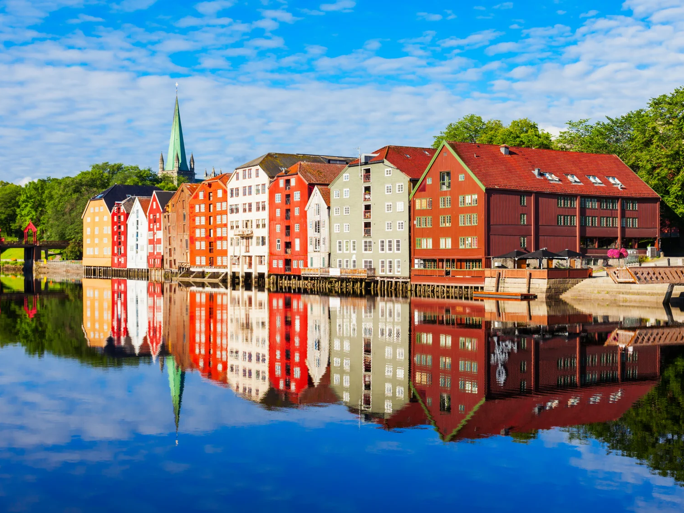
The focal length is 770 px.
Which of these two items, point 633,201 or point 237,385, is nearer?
point 237,385

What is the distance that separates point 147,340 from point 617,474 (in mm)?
28594

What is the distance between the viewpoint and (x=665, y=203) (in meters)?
79.8

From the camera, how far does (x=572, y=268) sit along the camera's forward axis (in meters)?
63.6

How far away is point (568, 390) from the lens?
2426cm

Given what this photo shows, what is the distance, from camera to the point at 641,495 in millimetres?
14814

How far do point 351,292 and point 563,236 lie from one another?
21.2m

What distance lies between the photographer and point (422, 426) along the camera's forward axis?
66.3 ft

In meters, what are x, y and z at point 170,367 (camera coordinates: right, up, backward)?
(-6.85, -4.41, -30.45)

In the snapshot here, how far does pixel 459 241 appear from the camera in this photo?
69886mm

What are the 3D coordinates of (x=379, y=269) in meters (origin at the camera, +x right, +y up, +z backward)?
(3.89, -1.38, -79.17)

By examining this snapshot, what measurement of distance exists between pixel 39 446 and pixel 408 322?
29351 millimetres

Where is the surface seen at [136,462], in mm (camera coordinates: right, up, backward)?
(-4587, -4593, -16994)

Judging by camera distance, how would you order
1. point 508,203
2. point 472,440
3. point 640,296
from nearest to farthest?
point 472,440 < point 640,296 < point 508,203

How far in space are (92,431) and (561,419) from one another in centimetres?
1236

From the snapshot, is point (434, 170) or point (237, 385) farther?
point (434, 170)

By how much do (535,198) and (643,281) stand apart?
1753 centimetres

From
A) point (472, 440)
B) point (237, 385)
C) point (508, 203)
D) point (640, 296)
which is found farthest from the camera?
point (508, 203)

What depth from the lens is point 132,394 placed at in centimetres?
2479

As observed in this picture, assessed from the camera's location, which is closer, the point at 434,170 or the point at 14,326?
the point at 14,326

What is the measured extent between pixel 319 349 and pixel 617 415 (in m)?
15.9

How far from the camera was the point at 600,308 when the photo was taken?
175 feet

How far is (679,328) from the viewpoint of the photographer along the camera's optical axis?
40.5 meters
